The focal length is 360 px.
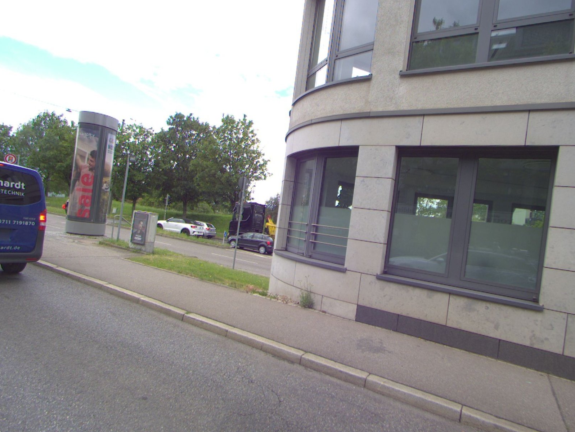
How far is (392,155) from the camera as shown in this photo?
5.55 meters

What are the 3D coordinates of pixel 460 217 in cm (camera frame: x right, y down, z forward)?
(256, 2, 518)

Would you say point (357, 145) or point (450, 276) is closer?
point (450, 276)

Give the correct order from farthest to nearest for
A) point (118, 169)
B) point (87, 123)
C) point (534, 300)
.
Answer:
1. point (118, 169)
2. point (87, 123)
3. point (534, 300)

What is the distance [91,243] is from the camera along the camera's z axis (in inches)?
467

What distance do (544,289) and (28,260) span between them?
7704mm

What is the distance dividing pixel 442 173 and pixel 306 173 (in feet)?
10.3

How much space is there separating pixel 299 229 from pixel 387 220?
2641mm

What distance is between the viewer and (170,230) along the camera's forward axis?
29.6m

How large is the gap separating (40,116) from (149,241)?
61.3 m

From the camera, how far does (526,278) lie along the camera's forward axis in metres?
4.68

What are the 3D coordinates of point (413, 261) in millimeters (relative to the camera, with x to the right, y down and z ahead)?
(1978, 678, 5480)

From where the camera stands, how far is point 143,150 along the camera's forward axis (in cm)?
3786

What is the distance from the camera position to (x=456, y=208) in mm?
5202

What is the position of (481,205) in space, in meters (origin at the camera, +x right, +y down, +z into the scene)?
(2.80, -0.15, 5.05)

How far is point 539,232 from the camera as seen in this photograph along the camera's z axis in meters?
4.67

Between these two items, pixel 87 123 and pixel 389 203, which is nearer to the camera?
pixel 389 203

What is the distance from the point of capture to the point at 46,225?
6.34m

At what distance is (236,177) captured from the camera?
3182cm

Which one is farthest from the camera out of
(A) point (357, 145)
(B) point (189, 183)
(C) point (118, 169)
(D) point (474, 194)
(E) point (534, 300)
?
(B) point (189, 183)

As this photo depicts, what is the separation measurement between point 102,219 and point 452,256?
1417 cm

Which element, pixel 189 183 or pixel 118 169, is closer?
pixel 118 169

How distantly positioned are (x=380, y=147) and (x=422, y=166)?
237 cm
